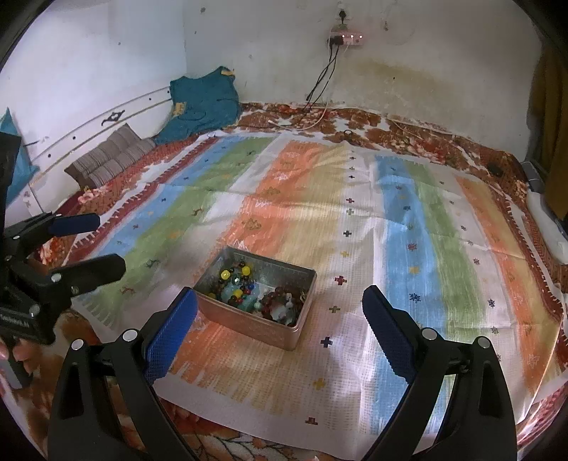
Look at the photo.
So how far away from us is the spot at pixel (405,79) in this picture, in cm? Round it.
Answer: 73 centimetres.
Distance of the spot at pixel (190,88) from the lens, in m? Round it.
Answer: 0.96 metres.
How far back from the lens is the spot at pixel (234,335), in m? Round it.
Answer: 0.27 metres.
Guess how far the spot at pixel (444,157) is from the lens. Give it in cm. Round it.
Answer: 70 centimetres.
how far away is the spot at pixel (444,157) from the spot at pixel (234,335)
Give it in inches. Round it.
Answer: 39 inches.
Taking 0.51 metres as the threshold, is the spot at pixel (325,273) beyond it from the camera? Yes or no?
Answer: No.
